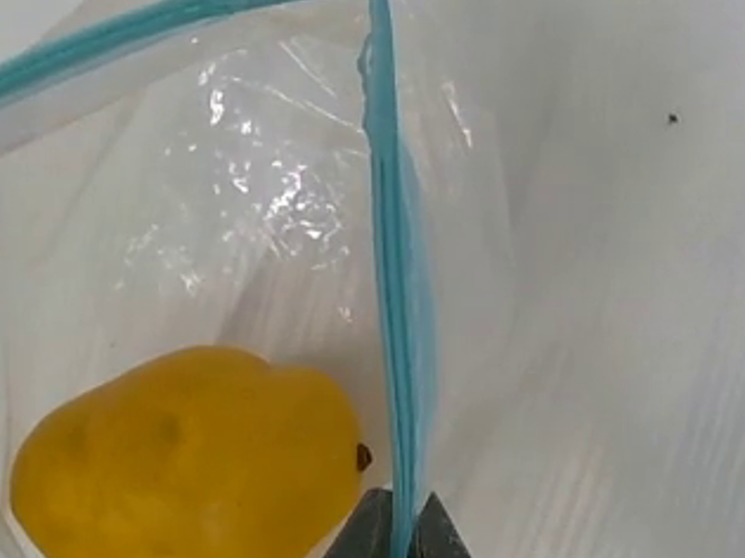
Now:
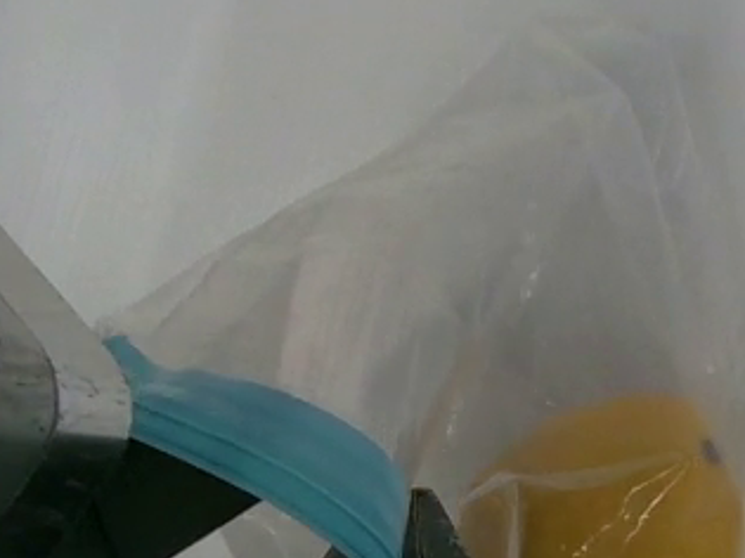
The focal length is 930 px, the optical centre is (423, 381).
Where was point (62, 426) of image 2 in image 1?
moved
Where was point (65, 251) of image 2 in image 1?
out of view
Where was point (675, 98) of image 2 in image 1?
[584, 85]
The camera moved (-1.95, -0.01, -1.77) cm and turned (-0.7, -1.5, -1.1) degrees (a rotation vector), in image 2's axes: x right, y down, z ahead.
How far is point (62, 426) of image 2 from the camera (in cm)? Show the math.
In image 1: it moved, so can't triangulate
Depth: about 7.9 cm
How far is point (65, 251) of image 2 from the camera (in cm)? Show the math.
In image 1: out of view, so can't triangulate
Depth: about 32.9 cm
